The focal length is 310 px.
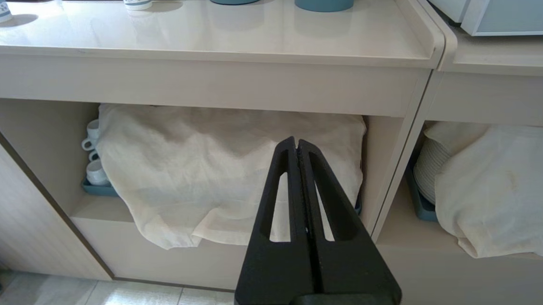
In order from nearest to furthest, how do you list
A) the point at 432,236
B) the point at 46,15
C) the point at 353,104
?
the point at 353,104, the point at 46,15, the point at 432,236

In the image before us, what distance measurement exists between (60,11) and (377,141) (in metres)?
0.716

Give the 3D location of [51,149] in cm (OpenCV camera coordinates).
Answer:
(-56.5, -0.8, 78.7)

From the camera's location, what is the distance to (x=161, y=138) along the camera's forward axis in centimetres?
81.6

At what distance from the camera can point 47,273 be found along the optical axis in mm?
1104

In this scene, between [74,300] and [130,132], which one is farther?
[74,300]

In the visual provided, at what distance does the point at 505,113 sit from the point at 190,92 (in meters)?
0.511

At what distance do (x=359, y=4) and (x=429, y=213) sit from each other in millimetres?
552

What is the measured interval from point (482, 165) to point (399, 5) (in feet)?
1.276

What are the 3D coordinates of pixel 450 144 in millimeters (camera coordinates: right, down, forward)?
(415, -19, 710)

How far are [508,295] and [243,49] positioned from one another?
1.002m

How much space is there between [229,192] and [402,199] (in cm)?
49.2

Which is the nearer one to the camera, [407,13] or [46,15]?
[407,13]

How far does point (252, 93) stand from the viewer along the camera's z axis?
1.686ft

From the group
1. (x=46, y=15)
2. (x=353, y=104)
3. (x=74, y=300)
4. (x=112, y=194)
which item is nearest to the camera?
(x=353, y=104)

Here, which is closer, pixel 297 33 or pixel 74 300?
pixel 297 33

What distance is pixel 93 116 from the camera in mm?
933

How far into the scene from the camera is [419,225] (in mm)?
813

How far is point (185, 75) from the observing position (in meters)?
0.506

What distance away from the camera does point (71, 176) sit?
856 mm

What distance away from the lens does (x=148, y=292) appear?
107.7cm

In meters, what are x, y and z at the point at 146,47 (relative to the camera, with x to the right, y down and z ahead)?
(-0.196, -0.165, 0.489)

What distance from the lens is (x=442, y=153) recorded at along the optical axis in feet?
2.424
